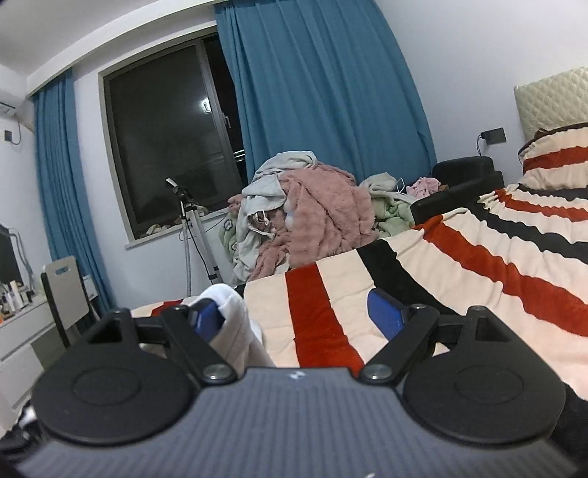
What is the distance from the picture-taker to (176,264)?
1777 mm

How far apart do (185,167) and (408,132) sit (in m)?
1.693

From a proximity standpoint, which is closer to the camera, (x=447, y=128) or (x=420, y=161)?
(x=447, y=128)

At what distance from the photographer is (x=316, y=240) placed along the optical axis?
1.198 m

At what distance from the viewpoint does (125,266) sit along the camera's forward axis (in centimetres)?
172.1

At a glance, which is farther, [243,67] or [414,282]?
[243,67]

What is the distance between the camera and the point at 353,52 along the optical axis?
1.759 meters

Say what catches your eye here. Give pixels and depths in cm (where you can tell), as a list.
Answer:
- stand (199, 237): 148.8 cm
- striped pillow (555, 162)
- garment (235, 324)

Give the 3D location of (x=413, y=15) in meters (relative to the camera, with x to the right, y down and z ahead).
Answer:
(0.845, -1.553, 1.419)

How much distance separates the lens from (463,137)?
1.556 m

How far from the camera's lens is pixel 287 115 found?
1.742 metres

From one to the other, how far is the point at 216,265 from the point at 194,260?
0.170 m

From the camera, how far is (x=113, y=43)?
4.582 feet

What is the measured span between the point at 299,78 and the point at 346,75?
0.345 m

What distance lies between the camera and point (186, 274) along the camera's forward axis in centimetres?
178.5

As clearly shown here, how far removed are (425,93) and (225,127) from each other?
1539 mm

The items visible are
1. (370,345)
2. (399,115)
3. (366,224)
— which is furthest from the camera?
(399,115)

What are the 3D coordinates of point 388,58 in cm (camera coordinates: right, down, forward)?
(71.4, -134.1, 179.0)
